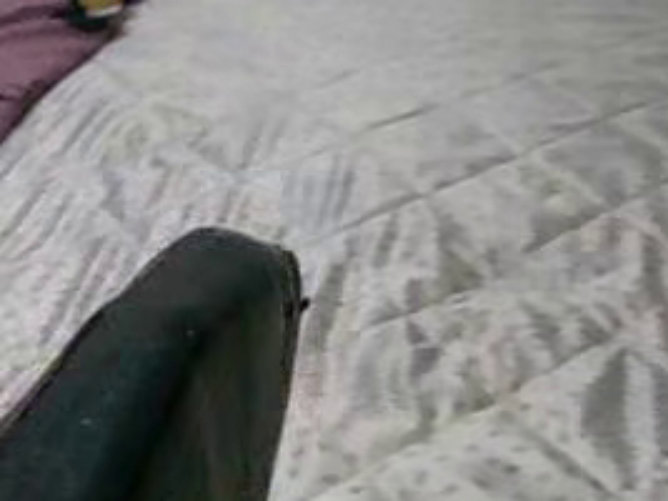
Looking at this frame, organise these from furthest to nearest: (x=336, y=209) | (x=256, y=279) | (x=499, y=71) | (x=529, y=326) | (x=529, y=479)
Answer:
1. (x=499, y=71)
2. (x=336, y=209)
3. (x=529, y=326)
4. (x=529, y=479)
5. (x=256, y=279)

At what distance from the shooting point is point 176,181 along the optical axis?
31.09 inches

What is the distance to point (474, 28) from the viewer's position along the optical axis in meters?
0.968

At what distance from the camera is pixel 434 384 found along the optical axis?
611 millimetres

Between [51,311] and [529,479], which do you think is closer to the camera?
[529,479]

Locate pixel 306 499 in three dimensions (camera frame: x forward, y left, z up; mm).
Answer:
(554, 12, -129)

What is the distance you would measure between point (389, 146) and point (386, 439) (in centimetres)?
29.7

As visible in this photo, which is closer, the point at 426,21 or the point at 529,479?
the point at 529,479

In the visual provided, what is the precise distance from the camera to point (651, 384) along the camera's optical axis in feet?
1.957

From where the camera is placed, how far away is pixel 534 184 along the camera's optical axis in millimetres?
764

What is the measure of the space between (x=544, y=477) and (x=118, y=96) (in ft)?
1.692

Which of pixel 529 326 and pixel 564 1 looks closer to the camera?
pixel 529 326

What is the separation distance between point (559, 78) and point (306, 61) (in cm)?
22.6

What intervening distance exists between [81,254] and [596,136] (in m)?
0.397

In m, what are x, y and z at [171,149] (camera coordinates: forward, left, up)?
(0.828, 0.122, 0.079)

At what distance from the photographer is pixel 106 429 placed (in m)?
0.069

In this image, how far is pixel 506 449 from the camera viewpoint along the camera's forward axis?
1.860 ft

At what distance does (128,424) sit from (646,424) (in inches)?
21.45

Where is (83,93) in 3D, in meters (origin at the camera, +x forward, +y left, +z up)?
(0.903, 0.204, 0.132)

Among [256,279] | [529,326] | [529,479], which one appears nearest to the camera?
[256,279]

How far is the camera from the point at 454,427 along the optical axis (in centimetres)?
58.4

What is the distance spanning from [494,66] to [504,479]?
18.16 inches

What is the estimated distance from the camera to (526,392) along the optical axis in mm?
600
